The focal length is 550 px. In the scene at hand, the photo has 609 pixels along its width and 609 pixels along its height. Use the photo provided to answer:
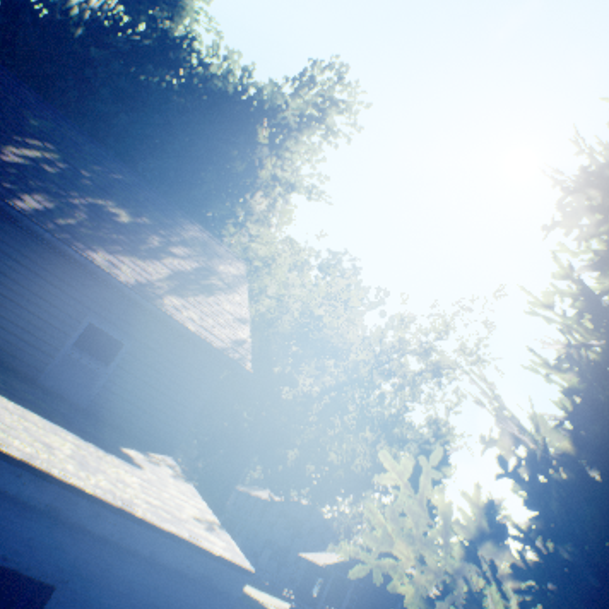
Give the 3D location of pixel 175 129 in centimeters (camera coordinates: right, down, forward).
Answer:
(-540, -751, 2422)

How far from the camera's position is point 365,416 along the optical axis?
1990 cm

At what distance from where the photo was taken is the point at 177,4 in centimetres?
2795

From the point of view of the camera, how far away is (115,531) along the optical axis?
6.80 meters

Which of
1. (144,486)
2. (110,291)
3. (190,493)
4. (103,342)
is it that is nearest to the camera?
(144,486)

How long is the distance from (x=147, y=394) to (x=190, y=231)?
683 cm

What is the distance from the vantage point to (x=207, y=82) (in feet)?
104

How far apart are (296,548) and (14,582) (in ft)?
213

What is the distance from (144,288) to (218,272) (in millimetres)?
4357

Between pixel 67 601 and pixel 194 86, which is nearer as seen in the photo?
pixel 67 601

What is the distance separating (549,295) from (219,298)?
33.6 ft

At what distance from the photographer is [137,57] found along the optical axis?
90.4ft

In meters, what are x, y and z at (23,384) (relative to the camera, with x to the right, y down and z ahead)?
(-4.82, 1.38, 10.15)

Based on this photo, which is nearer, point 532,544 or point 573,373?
point 532,544

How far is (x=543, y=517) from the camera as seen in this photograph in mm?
6011

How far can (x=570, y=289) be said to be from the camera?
23.6ft

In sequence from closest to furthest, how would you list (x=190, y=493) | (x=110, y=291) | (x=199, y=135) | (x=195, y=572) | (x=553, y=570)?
(x=553, y=570) < (x=195, y=572) < (x=190, y=493) < (x=110, y=291) < (x=199, y=135)

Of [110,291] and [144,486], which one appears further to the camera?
[110,291]

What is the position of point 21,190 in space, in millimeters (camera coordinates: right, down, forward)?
(-5582, -2275, 11672)

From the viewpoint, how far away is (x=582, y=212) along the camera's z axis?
8.61 meters

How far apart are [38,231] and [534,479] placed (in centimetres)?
973

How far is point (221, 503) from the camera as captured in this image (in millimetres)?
20499

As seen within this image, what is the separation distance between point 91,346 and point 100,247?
314 inches
